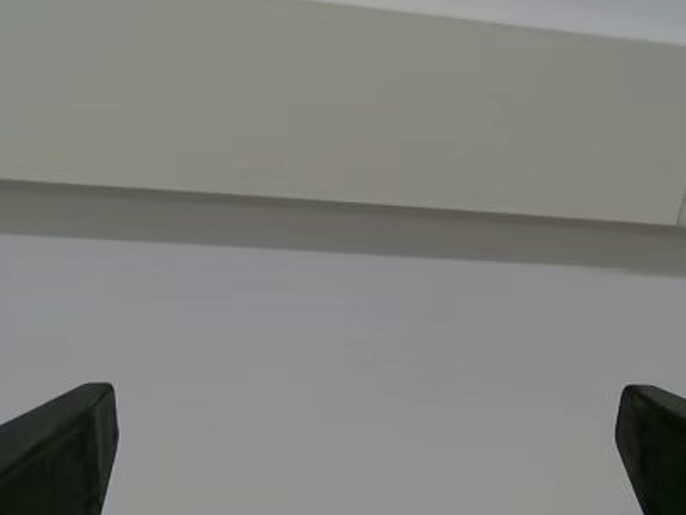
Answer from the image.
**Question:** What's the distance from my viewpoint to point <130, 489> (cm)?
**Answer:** 57.5 cm

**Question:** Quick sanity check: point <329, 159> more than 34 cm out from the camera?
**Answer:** yes

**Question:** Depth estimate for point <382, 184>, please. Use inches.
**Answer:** 19.5 in

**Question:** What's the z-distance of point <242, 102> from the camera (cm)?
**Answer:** 45.4 cm

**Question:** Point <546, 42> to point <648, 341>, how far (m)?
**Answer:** 0.325 m

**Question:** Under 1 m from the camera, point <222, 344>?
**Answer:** yes

